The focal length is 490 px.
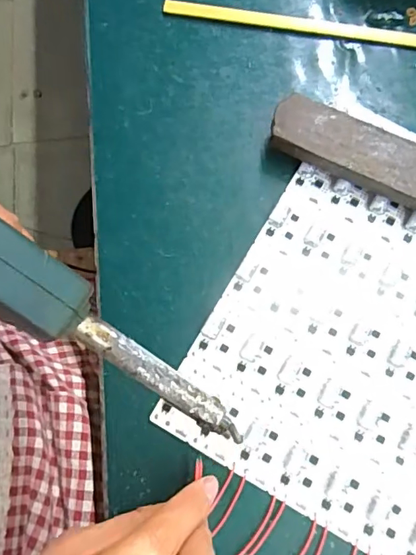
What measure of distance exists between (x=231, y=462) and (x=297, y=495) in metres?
0.04

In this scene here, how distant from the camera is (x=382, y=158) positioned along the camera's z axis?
28.2 cm

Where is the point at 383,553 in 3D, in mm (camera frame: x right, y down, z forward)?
(94, 147, 260)

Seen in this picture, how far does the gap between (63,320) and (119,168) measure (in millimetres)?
153

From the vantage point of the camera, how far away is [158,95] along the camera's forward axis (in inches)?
13.02

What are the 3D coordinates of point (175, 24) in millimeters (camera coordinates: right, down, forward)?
(-22, -182, 345)

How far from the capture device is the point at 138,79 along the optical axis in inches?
13.17

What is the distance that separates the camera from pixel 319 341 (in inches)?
11.25

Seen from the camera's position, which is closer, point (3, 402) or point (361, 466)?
point (361, 466)

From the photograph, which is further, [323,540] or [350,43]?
[350,43]

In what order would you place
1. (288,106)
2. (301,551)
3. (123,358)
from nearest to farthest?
(123,358) < (301,551) < (288,106)

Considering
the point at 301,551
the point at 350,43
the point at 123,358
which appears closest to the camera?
the point at 123,358

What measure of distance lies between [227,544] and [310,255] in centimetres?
16.7

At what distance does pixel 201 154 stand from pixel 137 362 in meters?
0.16

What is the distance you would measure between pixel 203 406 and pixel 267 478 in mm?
76

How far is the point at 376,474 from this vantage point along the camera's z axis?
268 millimetres

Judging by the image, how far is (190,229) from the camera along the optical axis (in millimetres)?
306

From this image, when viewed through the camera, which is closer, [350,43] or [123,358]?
[123,358]

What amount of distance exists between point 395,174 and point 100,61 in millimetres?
219

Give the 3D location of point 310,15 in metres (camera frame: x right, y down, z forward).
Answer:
(0.075, -0.190, 0.339)

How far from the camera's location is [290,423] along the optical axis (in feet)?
0.91

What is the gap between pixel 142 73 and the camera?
335mm

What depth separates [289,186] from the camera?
30.8cm
